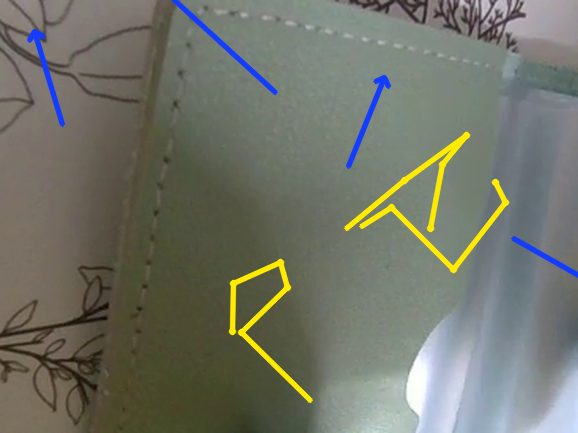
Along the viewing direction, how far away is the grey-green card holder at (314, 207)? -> 8.4 cm
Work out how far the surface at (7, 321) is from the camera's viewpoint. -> 6.9 cm
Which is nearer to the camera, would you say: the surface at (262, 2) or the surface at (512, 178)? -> The surface at (262, 2)
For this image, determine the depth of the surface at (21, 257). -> 6.8 cm
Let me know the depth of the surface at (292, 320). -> 8.8 cm
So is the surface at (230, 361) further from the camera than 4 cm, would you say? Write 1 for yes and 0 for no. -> 1
